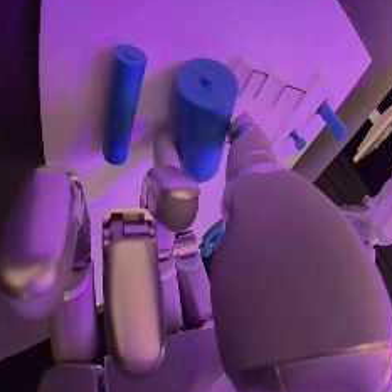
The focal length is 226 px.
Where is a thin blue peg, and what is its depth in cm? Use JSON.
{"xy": [125, 101], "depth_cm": 9.1}
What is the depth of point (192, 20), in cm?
9.7
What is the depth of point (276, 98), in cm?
15.8
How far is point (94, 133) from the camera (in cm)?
10.8
